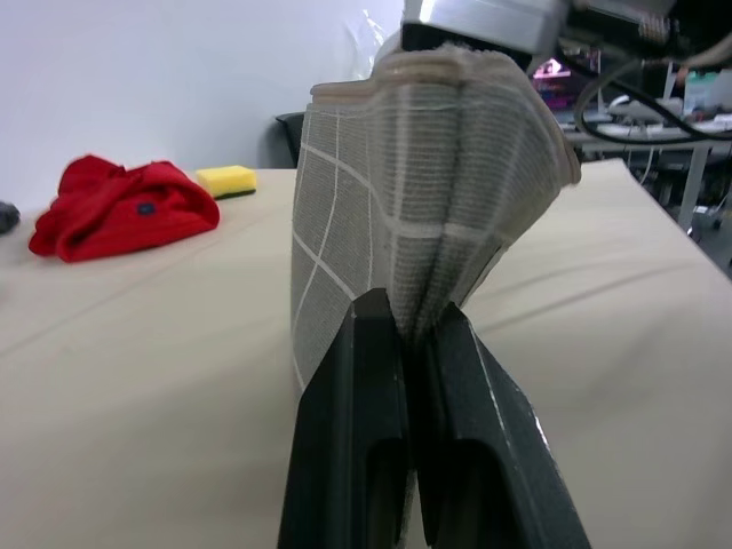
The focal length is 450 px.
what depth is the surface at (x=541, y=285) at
28 centimetres
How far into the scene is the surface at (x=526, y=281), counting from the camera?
29 centimetres
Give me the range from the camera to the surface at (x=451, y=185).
7 centimetres
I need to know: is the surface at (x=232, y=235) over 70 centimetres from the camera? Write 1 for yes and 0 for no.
0
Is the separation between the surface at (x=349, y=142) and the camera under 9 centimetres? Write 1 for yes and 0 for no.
0
